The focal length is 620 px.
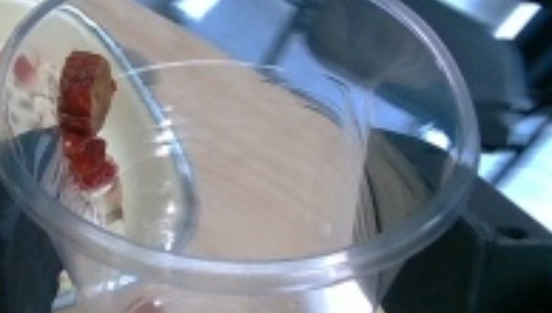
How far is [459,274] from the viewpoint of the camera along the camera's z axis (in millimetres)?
81

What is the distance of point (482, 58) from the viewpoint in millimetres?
1210

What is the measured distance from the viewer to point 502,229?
7.9cm

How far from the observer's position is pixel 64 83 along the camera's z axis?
9.4cm

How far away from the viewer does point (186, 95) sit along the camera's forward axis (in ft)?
0.426
